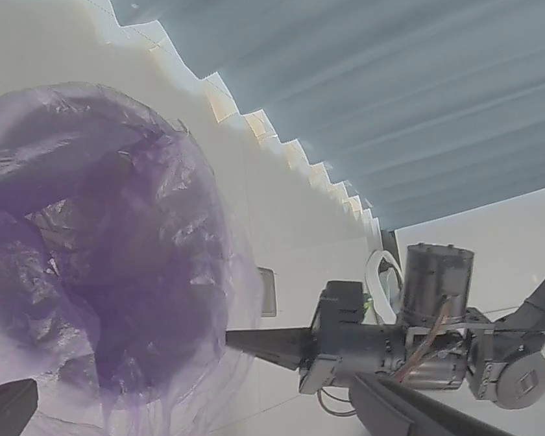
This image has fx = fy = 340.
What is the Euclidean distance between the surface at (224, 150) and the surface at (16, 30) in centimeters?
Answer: 51.5
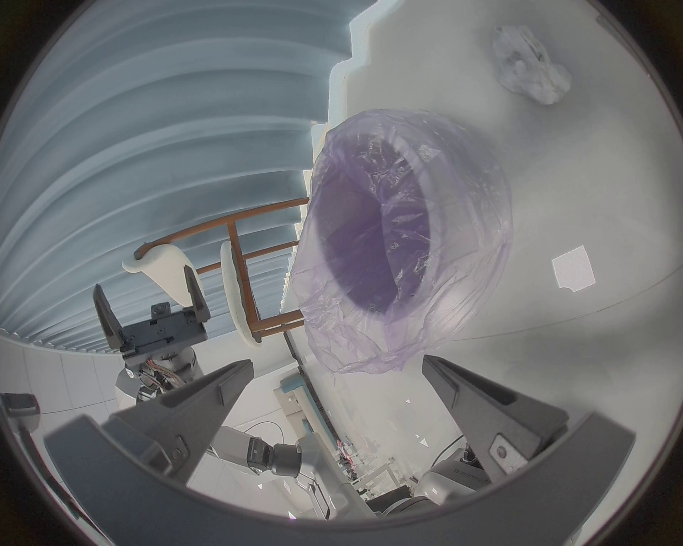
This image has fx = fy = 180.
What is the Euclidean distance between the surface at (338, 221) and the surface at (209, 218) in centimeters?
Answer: 66.2
